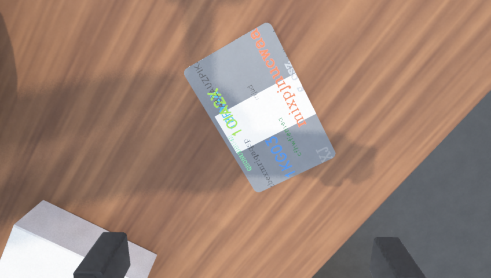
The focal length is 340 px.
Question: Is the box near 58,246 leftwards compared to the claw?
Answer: yes

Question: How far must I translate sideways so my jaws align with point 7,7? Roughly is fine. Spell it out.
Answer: left by thirteen centimetres

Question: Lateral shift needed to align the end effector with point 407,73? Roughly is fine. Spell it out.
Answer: right by eight centimetres

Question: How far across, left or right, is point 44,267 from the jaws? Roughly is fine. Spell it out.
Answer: left by twelve centimetres

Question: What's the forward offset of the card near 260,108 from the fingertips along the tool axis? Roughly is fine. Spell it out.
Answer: seven centimetres

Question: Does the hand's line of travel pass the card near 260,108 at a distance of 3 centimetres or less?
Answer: no

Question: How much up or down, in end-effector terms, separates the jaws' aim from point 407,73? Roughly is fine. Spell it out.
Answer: up by seven centimetres

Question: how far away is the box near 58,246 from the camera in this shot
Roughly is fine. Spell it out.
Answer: nineteen centimetres

